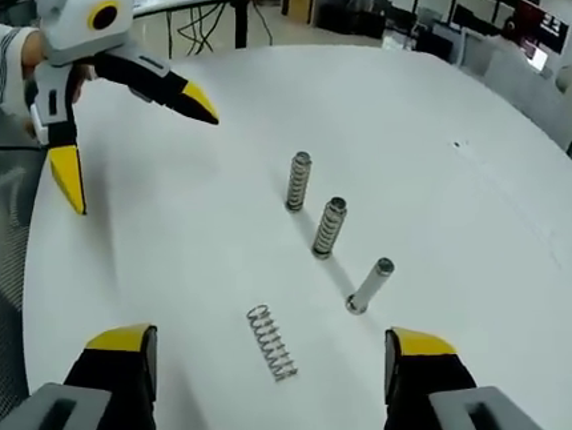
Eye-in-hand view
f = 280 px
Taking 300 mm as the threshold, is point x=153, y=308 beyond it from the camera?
no

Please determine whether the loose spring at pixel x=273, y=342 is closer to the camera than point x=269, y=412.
no

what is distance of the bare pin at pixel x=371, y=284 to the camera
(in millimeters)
About 170 mm.

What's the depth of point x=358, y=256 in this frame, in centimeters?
Looks like 23.4 cm.

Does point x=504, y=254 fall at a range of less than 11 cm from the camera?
no

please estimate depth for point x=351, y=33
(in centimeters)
I'd estimate 387.9 cm.

